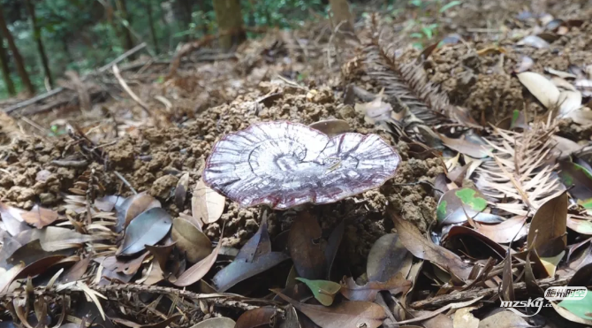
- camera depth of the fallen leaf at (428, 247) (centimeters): 32.2
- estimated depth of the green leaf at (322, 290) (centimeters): 30.9
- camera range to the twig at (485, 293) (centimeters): 28.9
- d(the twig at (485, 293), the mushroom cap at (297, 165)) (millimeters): 130
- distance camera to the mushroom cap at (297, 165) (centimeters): 32.4
